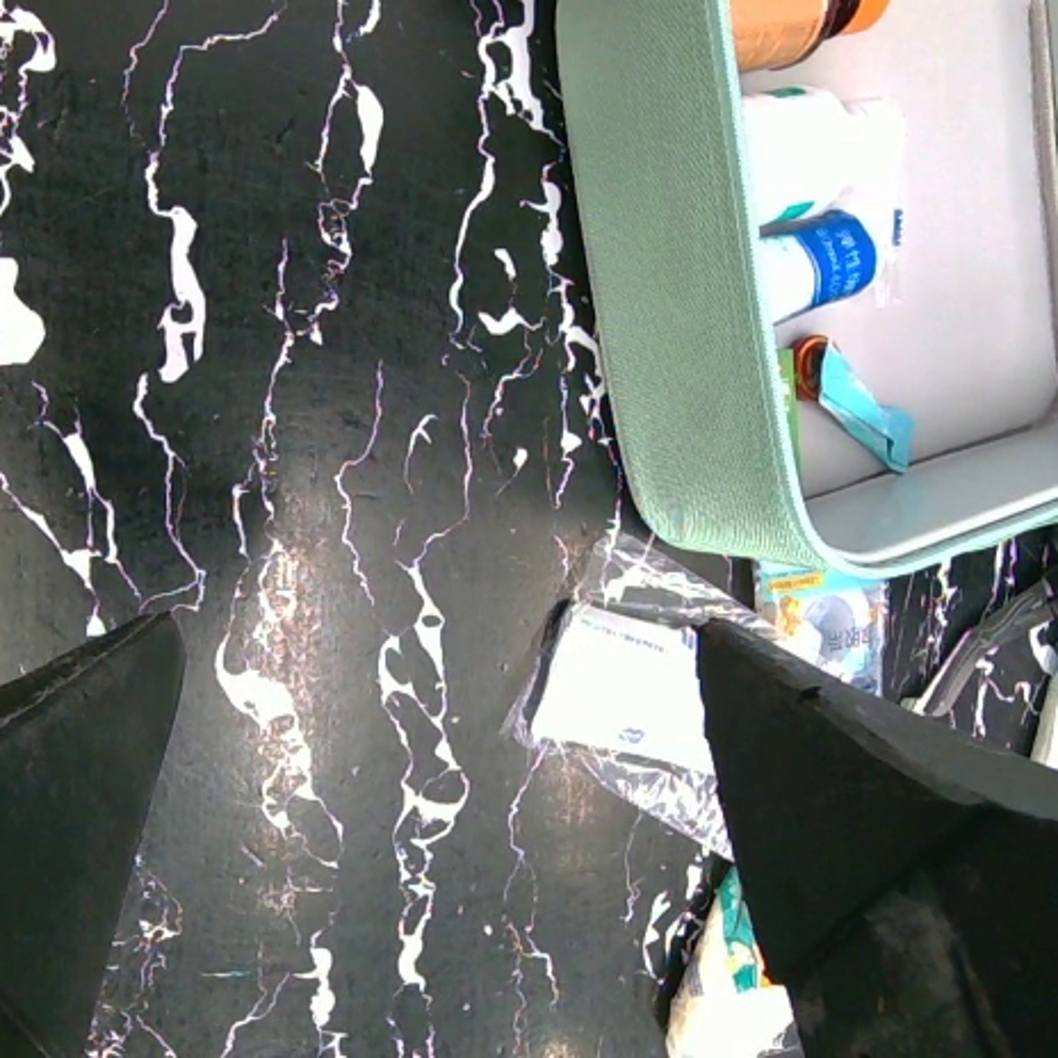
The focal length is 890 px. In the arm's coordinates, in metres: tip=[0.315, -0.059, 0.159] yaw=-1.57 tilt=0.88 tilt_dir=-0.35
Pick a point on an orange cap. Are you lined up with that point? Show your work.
Orange cap: at (879, 3)
Going straight down, the gripper lands at: (259, 554)
Error right in the image ≈ 0.208 m
Error up in the image ≈ 0.194 m
Image right, in the arm's axes = (cos(yaw), sin(yaw)) = (cos(-1.57), sin(-1.57)) = (0.001, -1.000)
Image up, in the arm's axes = (-sin(yaw), cos(yaw)) = (1.000, 0.001)
Move = error right * image right + error up * image up = 0.208 * (0.001, -1.000) + 0.194 * (1.000, 0.001) = (0.194, -0.208) m
Target = tip + move = (0.315, -0.059) + (0.194, -0.208) = (0.509, -0.267) m
Length of the move = sqrt(0.194^2 + (-0.208)^2) = 0.284 m
Lined up (within 0.02 m)? 0.284 >= 0.02, so no
